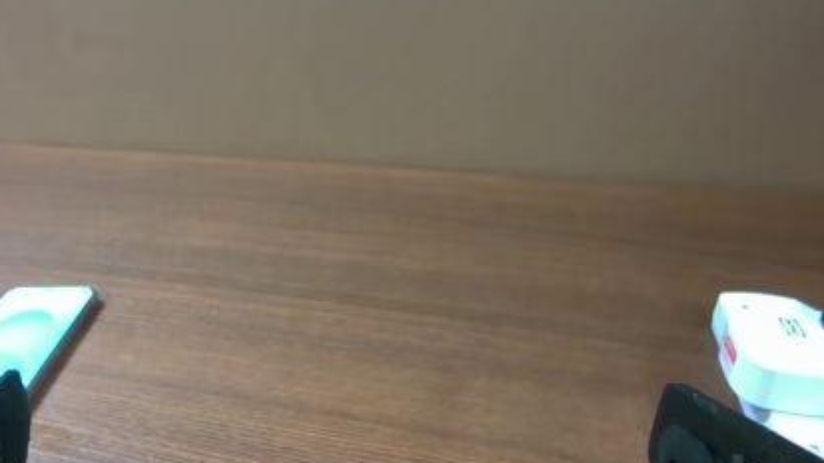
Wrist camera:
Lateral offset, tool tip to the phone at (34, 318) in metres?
left by 0.203
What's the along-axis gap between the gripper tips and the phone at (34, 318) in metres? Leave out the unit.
0.273
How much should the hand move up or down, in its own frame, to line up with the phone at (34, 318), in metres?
down by 0.190
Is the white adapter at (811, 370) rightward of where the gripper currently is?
Yes
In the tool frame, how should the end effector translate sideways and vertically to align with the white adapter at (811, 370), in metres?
right by 0.212, down by 0.130
